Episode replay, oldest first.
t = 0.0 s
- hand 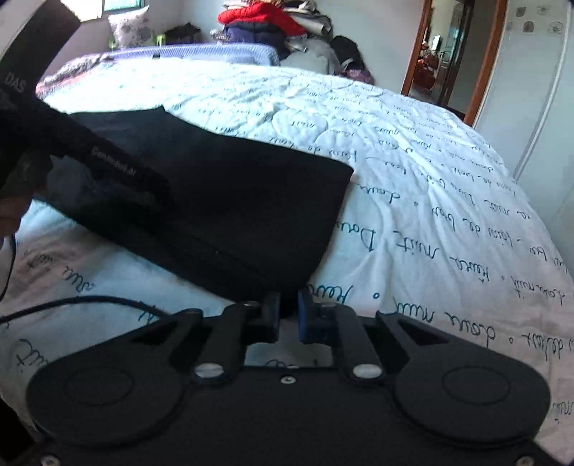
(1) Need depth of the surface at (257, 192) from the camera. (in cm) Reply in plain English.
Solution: Estimated at 23.2 cm.
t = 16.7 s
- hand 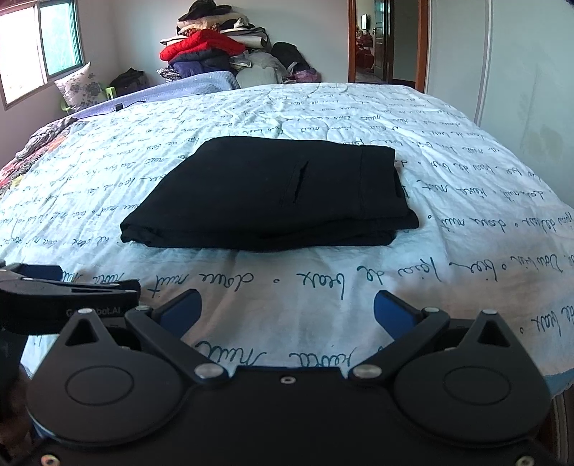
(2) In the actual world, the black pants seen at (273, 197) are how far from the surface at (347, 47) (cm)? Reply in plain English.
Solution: I get 265.4 cm.
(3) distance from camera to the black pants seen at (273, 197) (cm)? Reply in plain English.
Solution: It's about 24.9 cm away.
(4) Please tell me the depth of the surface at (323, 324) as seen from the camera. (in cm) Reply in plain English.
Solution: The depth is 16.8 cm.
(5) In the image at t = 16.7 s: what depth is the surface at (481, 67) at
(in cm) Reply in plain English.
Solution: Depth: 69.6 cm.
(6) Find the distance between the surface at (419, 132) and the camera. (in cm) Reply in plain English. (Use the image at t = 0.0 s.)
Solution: It's 44.4 cm away.
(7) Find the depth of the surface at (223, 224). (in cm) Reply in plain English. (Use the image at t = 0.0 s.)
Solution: It's about 19.9 cm away.
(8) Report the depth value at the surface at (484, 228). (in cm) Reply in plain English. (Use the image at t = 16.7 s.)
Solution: It's roughly 22.4 cm from the lens.
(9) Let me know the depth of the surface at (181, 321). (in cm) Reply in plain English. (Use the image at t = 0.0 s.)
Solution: Roughly 7.9 cm.
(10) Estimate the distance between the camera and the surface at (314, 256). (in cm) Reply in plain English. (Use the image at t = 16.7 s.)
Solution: Its depth is about 21.7 cm.
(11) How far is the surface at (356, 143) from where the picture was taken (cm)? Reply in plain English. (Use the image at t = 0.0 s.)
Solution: Around 35.7 cm.
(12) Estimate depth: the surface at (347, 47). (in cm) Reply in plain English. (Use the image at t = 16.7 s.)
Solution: That's 211.6 cm.
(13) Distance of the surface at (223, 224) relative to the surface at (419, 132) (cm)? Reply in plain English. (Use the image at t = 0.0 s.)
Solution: 42.8 cm or so.
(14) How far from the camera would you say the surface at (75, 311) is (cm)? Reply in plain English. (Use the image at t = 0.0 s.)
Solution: It's 13.4 cm away.
